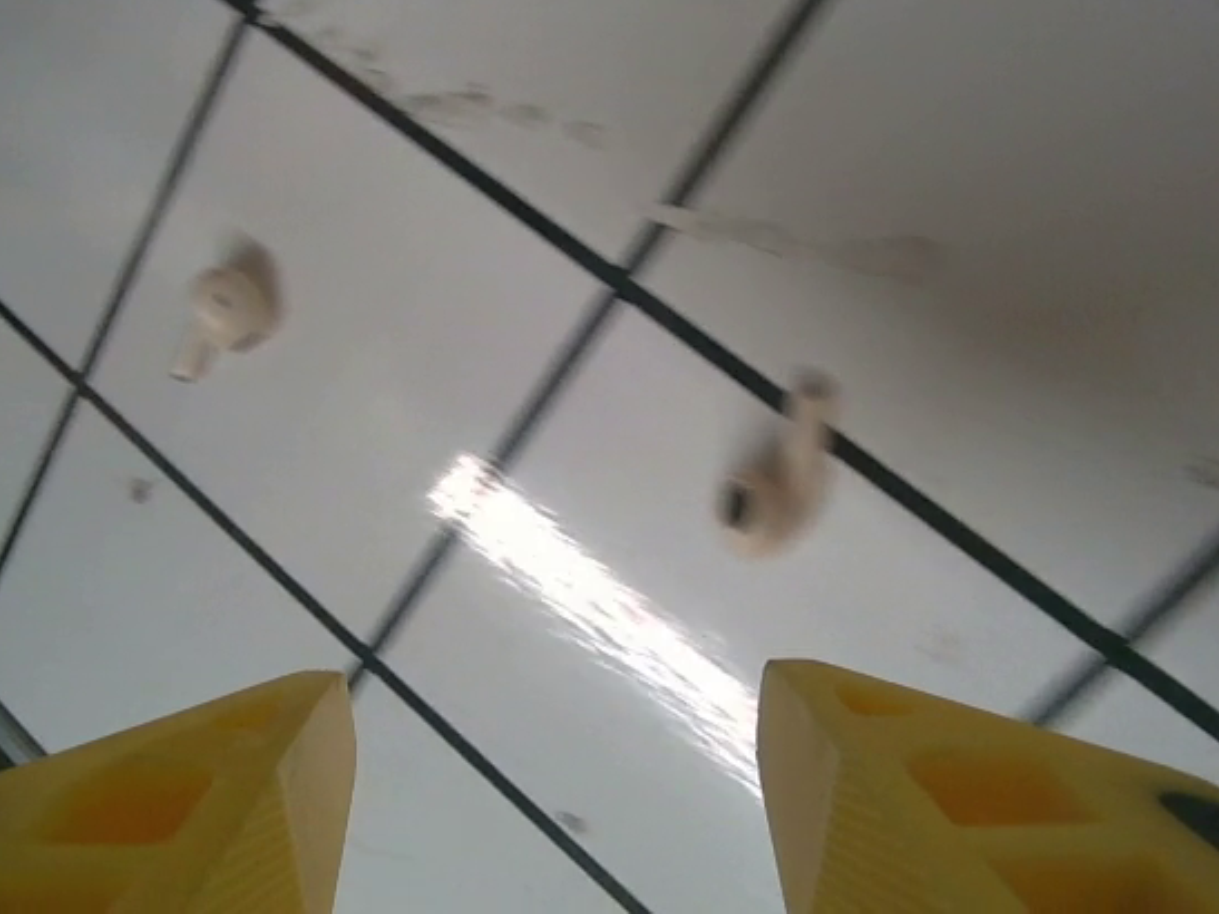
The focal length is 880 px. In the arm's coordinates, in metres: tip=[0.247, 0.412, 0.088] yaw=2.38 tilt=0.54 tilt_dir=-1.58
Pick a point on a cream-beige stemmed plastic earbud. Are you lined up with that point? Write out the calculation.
Cream-beige stemmed plastic earbud: pixel (232, 310)
Going straight down, the gripper lands at: (703, 544)
Gap right in the picture ≈ -0.098 m
Gap up in the picture ≈ 0.045 m
Picture right, in the arm's axes = (cos(yaw), sin(yaw)) = (cos(2.38), sin(2.38)) = (-0.724, 0.690)
Picture up, in the arm's axes = (-sin(yaw), cos(yaw)) = (-0.690, -0.724)
Move = gap right * picture right + gap up * picture up = -0.098 * (-0.724, 0.690) + 0.045 * (-0.690, -0.724) = (0.040, -0.100) m
Goal = tip + move = (0.247, 0.412) + (0.040, -0.100) = (0.287, 0.312) m
Distance to move = sqrt(0.040^2 + (-0.100)^2) = 0.108 m
Lined up (within 0.02 m)? 0.108 >= 0.02, so no
